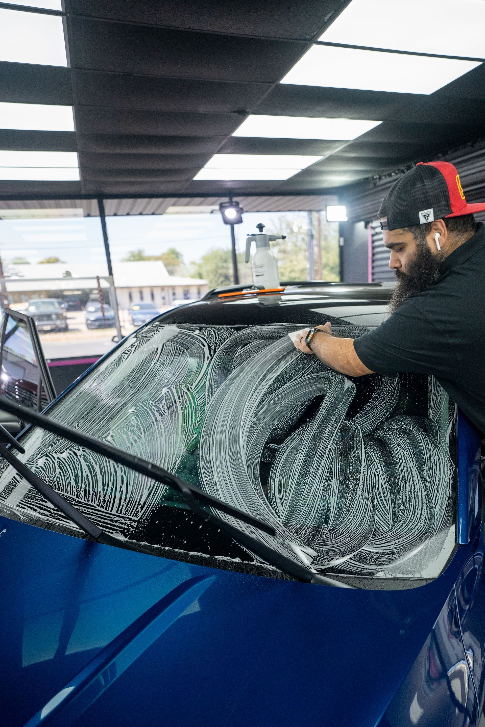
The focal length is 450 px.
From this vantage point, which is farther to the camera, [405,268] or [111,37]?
[111,37]

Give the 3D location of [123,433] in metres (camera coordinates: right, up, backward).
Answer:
(-0.28, -0.17, -1.06)

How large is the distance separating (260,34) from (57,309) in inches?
230

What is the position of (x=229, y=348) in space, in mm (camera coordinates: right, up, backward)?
(-32, 39, -1135)

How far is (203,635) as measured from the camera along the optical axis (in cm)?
61

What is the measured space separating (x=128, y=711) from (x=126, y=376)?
0.80 metres

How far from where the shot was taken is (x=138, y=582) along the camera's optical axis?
28.0 inches

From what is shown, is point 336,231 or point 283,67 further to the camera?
point 336,231

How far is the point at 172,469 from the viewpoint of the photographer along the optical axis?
952 mm

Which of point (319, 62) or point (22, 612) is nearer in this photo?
point (22, 612)

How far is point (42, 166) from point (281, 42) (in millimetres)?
3207

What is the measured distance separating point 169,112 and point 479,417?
3.29 m

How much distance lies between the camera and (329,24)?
2.33 meters

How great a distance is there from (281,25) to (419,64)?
1.10m

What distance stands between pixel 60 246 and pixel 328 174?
4.09m

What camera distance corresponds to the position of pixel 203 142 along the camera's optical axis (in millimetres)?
4133

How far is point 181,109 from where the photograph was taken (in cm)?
329

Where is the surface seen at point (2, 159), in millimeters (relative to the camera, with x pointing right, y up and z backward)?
(-2326, 1981, -4332)

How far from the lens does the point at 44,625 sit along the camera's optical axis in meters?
0.64

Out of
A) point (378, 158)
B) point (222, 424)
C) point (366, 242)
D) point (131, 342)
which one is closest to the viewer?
point (222, 424)

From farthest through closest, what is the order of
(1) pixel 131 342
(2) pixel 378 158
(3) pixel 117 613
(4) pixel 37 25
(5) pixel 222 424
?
(2) pixel 378 158 → (4) pixel 37 25 → (1) pixel 131 342 → (5) pixel 222 424 → (3) pixel 117 613

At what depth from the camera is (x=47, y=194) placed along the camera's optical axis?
5992 millimetres

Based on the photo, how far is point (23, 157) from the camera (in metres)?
4.29
